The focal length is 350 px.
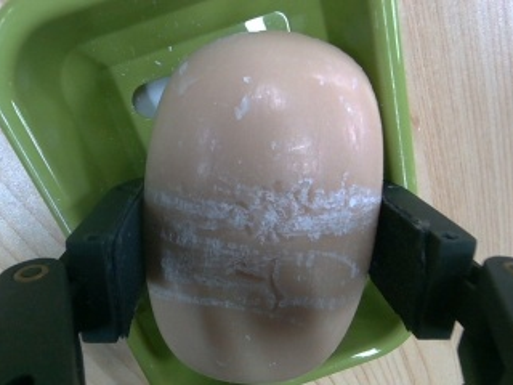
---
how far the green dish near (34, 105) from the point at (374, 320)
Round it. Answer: 0.12 m
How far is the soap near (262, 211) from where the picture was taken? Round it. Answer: 0.07 m
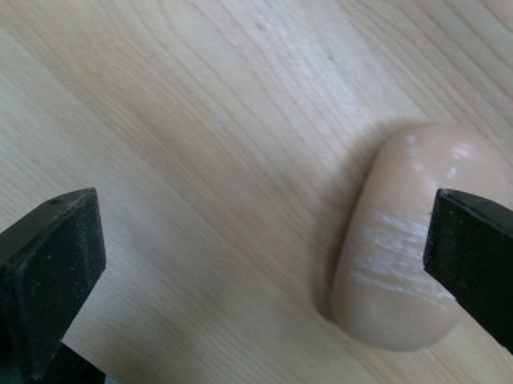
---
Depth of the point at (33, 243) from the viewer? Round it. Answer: 0.06 m
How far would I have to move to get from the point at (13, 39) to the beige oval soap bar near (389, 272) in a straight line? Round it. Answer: 0.16 m
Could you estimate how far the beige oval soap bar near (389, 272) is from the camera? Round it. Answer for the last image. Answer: 0.13 m
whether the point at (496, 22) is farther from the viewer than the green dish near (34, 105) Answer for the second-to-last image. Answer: yep
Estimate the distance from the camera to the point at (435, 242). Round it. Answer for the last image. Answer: 0.09 m
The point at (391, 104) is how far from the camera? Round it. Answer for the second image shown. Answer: 0.14 m
